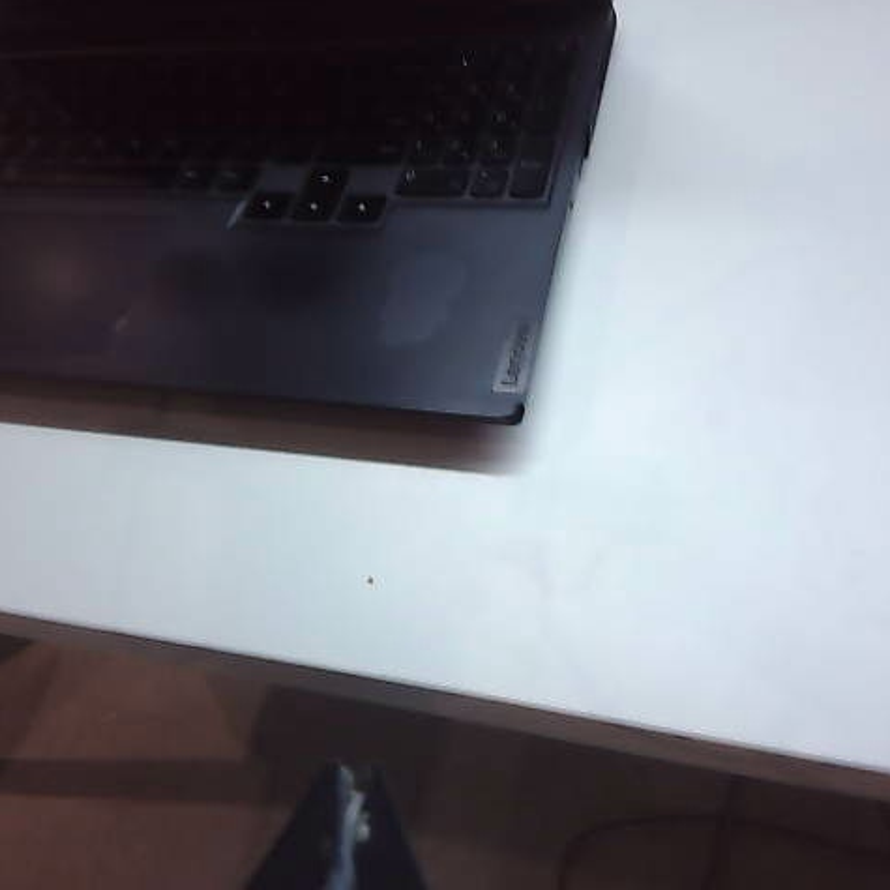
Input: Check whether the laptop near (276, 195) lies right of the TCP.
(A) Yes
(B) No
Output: B
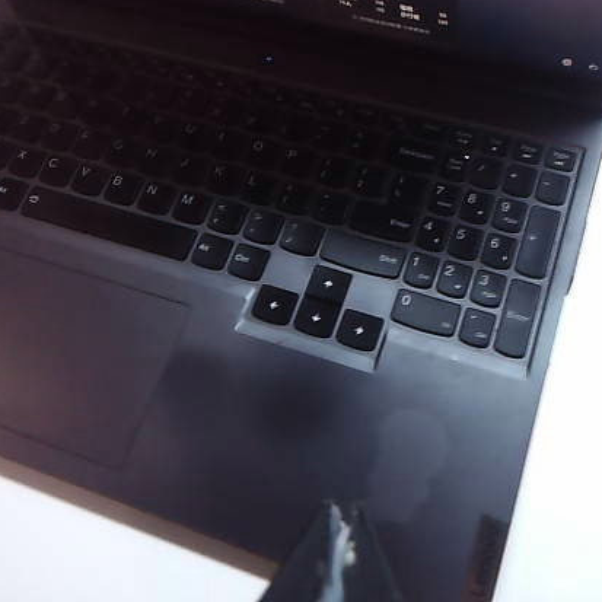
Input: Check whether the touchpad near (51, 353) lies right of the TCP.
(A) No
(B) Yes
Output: A
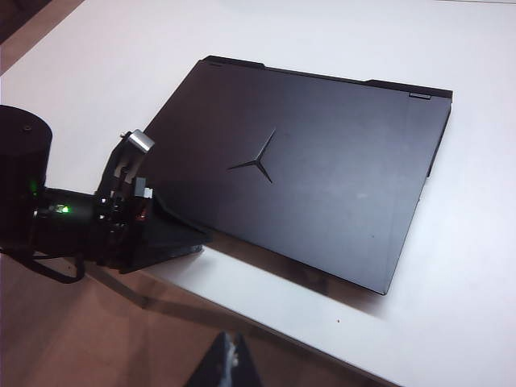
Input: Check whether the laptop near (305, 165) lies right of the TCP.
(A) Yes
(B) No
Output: A
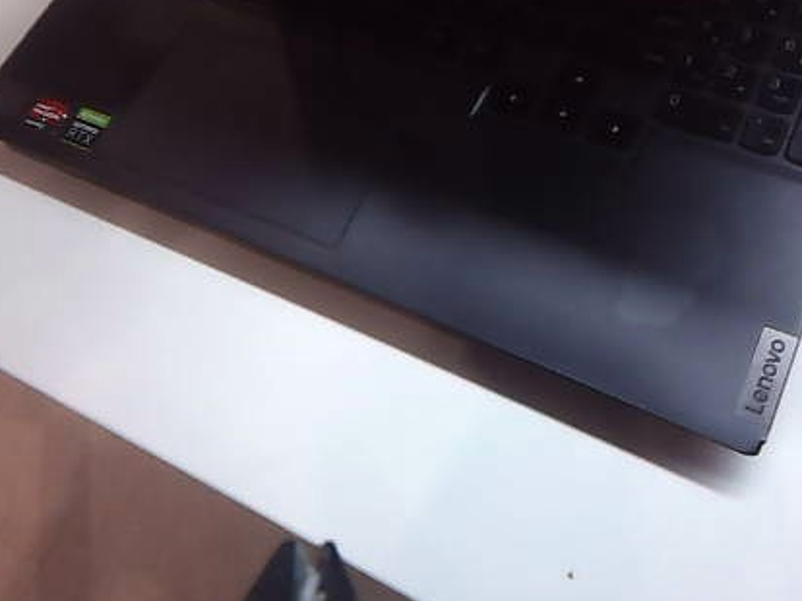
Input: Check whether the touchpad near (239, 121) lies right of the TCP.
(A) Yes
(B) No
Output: B
